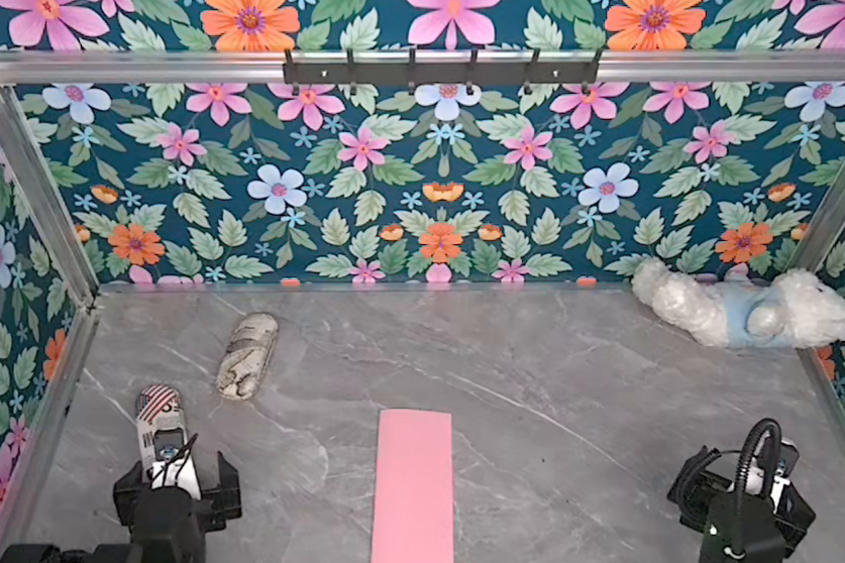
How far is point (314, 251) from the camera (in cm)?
120.9
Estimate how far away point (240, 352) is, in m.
1.093
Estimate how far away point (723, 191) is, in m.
1.123
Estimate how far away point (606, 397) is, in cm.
109.3
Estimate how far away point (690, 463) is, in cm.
79.7
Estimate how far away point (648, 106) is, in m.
1.013
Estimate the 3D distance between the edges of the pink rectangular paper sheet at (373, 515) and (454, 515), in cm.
10.8
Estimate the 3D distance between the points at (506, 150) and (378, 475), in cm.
50.0
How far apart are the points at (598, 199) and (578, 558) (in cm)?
54.2
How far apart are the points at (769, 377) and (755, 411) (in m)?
0.063
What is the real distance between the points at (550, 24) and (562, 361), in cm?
47.6
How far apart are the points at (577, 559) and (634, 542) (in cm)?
7.7
